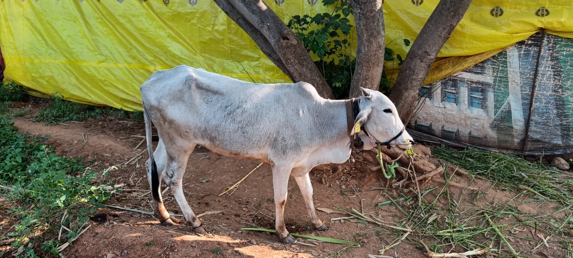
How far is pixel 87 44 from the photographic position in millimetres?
6707

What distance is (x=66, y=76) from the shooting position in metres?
6.94

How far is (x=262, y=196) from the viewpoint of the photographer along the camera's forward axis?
15.6ft

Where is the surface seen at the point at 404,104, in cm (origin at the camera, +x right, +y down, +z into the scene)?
(126, -26, 483)

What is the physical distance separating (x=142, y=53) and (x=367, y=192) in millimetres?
3806

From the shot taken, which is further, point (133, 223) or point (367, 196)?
point (367, 196)

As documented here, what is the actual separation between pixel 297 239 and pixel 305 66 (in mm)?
1724

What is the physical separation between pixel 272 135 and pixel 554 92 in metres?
3.57

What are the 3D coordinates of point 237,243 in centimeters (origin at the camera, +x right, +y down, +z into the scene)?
(-41, 95, 378)

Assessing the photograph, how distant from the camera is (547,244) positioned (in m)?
4.08

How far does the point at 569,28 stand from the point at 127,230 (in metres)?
5.00

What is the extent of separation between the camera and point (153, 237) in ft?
12.1

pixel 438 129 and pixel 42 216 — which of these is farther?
pixel 438 129

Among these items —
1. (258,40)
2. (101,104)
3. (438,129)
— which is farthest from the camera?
(101,104)

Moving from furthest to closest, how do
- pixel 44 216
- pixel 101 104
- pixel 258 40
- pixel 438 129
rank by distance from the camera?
pixel 101 104 → pixel 438 129 → pixel 258 40 → pixel 44 216

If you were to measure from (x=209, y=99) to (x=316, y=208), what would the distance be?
161 centimetres

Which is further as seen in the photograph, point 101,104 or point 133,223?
point 101,104

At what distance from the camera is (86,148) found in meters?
5.67

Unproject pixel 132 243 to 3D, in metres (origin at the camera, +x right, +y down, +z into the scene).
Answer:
(-1.22, 0.91, 3.58)

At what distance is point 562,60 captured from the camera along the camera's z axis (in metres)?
5.14

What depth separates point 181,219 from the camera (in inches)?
167

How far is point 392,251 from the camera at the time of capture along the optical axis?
3945 mm

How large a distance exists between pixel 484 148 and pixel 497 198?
107cm
